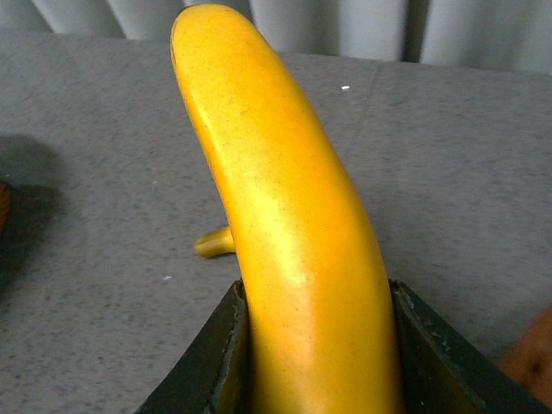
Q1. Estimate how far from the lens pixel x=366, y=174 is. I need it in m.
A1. It's roughly 0.286 meters from the lens.

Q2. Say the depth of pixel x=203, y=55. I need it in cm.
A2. The camera is 10.3 centimeters from pixel x=203, y=55.

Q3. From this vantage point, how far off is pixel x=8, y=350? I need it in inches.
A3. Approximately 10.1 inches.

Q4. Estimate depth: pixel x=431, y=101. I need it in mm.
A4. 318 millimeters or so.

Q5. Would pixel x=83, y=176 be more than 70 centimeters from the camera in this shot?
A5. No

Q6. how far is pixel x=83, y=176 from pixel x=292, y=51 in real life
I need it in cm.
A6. Around 25.4 centimeters.

